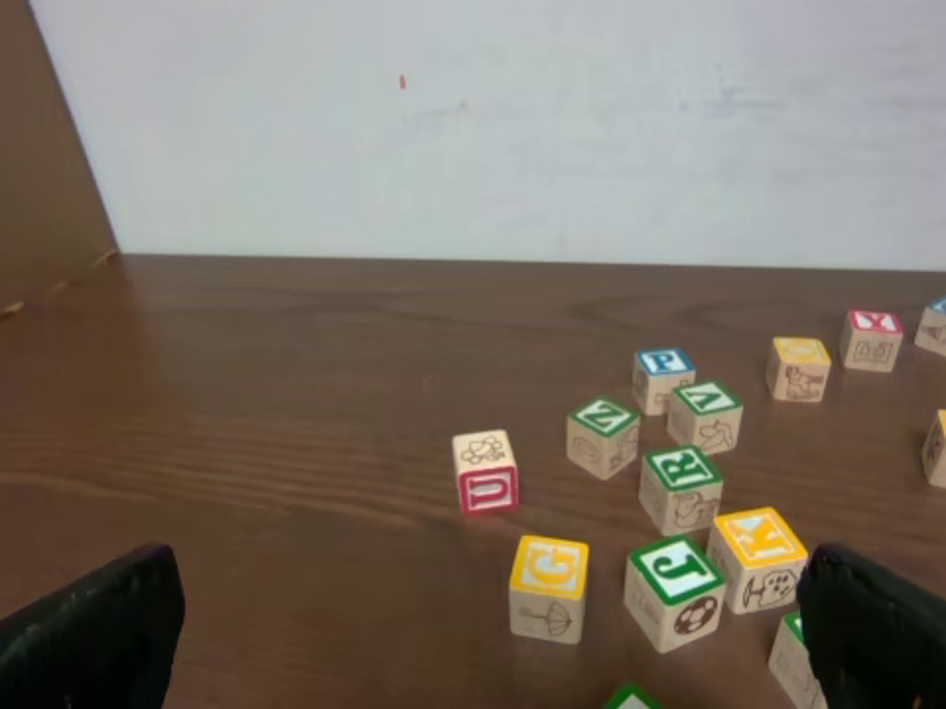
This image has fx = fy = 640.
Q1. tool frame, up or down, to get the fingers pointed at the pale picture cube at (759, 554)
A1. Down.

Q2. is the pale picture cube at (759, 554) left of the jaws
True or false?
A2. False.

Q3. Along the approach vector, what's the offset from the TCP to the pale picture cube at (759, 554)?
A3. 13.3 cm.

